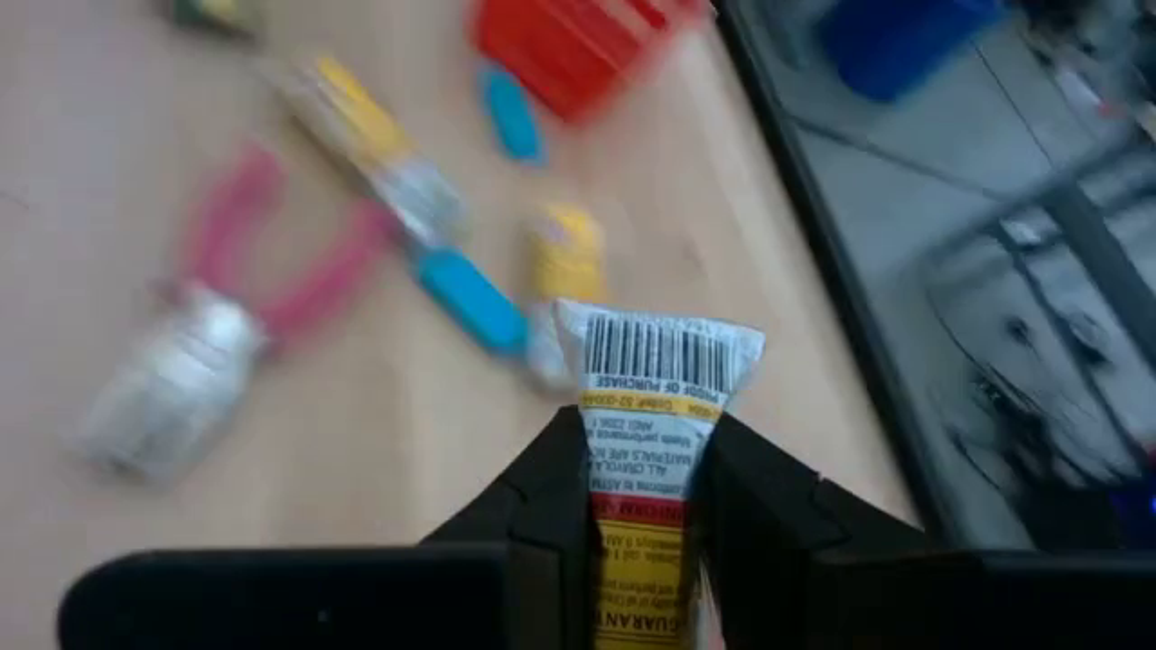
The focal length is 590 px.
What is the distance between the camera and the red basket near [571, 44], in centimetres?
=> 31.1 centimetres
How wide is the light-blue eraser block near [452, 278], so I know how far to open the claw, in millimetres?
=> 21 millimetres
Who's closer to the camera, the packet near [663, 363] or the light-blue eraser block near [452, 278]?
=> the packet
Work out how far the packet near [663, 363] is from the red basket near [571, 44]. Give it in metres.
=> 0.270 metres
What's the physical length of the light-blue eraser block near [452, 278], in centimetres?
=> 6.0 centimetres
